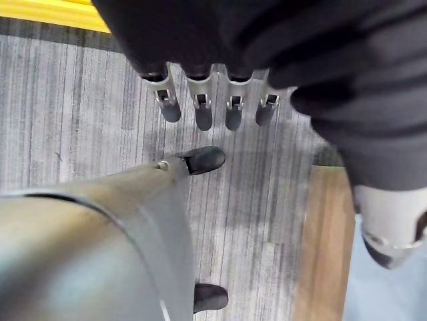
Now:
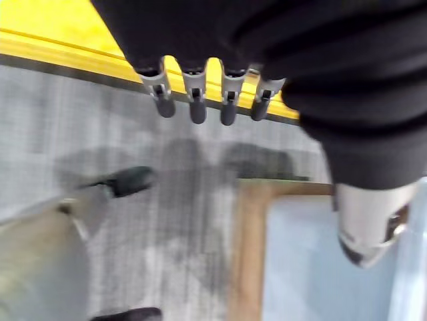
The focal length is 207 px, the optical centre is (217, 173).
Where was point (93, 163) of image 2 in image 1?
[172, 141]
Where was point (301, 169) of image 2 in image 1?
hidden
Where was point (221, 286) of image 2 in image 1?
[288, 281]
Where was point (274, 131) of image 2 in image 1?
hidden
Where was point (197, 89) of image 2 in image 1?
on the gripper
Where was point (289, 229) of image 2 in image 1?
hidden
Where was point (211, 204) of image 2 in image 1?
[282, 191]
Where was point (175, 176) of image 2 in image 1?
[245, 158]
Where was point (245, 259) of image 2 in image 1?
[319, 256]
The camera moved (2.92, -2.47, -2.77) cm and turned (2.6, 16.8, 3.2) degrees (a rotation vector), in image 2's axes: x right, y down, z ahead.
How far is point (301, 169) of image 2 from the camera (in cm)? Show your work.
Same point in image 1: hidden, so can't triangulate
Depth by eye ≈ 76.4 cm
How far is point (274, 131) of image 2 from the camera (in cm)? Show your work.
Same point in image 1: hidden, so can't triangulate
Depth by eye ≈ 71.6 cm
